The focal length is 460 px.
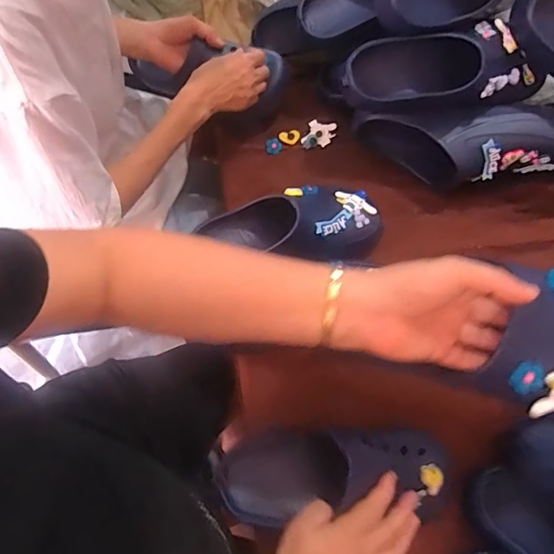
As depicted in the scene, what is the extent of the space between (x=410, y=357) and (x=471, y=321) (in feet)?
0.225

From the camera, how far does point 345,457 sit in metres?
0.496

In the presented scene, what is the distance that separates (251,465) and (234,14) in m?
0.787

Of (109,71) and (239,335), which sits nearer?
(239,335)

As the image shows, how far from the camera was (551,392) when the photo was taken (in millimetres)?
370

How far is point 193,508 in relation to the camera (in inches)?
19.37

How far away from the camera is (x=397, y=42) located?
0.595m

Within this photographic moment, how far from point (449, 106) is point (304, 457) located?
47.9 centimetres

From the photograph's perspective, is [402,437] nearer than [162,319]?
No

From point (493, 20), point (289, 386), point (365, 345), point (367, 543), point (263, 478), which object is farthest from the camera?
point (493, 20)

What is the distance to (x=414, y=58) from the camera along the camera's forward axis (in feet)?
1.969

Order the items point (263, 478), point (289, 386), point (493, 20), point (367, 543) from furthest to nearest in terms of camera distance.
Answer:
point (493, 20)
point (289, 386)
point (263, 478)
point (367, 543)

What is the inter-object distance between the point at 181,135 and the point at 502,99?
0.434 metres

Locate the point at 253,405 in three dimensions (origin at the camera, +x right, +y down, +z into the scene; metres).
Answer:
(-0.029, 0.153, 0.555)

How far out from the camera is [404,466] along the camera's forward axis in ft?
1.640

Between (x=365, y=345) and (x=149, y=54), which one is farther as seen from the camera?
(x=149, y=54)

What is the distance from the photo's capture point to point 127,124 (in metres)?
0.711

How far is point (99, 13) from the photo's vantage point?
1.632 feet

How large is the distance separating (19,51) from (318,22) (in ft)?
1.423

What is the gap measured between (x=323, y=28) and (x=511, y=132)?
298 mm

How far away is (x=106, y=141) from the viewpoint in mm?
607

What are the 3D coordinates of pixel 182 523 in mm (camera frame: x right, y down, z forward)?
(-99, 255, 481)

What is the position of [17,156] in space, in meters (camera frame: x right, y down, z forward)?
(-0.260, -0.121, 0.441)
